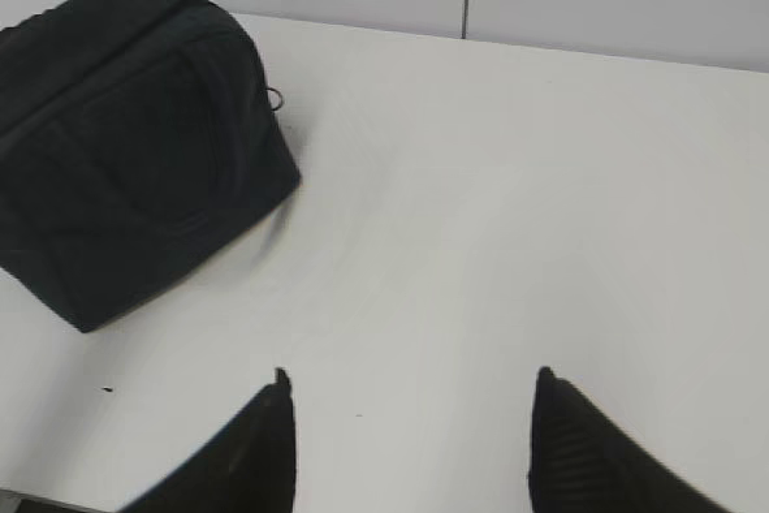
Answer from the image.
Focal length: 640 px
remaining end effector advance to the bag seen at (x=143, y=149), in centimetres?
About 34.7 cm.
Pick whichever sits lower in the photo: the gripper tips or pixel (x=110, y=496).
In the photo, pixel (x=110, y=496) appears lower than the gripper tips.
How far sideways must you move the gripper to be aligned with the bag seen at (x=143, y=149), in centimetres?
Close to 17.9 cm left.
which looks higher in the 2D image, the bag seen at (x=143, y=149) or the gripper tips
In the 2D image, the bag seen at (x=143, y=149) appears higher than the gripper tips.
